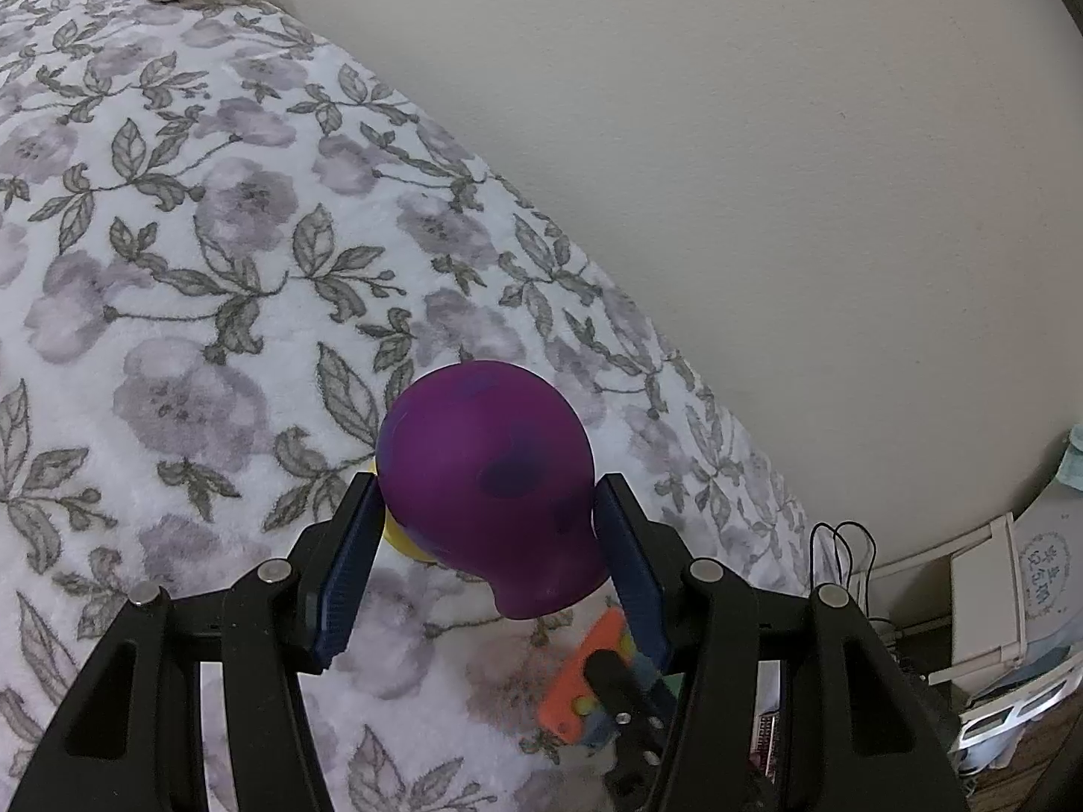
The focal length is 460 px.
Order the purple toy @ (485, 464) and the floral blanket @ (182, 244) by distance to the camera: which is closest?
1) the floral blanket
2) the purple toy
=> 2
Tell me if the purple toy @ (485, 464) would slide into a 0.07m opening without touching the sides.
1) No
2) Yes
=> 2
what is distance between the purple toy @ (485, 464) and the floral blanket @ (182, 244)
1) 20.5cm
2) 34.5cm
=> 1
